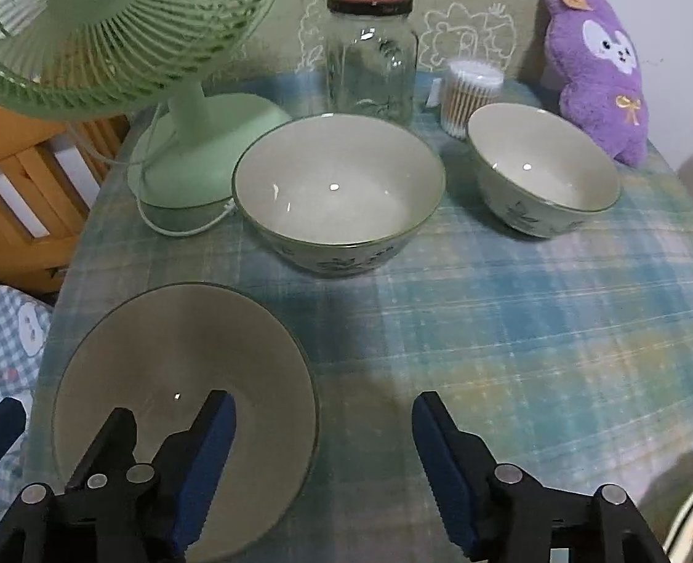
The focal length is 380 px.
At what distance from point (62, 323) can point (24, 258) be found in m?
0.514

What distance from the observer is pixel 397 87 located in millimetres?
294

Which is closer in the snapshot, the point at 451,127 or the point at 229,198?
the point at 229,198

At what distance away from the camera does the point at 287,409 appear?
0.147 m

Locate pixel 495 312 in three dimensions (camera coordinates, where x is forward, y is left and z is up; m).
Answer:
(0.243, -0.101, -0.020)

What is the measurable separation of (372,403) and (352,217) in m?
0.126

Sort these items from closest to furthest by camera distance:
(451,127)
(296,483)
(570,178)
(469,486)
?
(469,486)
(296,483)
(570,178)
(451,127)

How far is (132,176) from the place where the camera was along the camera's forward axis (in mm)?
317

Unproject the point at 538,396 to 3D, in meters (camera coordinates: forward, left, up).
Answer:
(0.210, -0.122, -0.070)

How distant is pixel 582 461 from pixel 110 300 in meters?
0.348

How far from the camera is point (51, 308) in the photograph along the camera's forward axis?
1.689 feet

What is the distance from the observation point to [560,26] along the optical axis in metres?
0.300

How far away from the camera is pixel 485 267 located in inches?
10.40

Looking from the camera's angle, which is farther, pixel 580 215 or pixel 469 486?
pixel 580 215

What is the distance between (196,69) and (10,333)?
2.047 ft

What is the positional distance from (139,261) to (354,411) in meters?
0.201

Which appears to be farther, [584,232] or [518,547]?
[584,232]

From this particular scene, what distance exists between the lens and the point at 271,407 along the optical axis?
0.156m

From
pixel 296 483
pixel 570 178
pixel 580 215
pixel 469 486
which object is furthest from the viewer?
pixel 570 178

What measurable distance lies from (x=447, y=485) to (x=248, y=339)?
111 mm

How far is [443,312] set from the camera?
243mm

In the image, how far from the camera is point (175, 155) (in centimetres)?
30.9

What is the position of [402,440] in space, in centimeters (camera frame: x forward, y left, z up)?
(19.7, -3.2, -8.8)
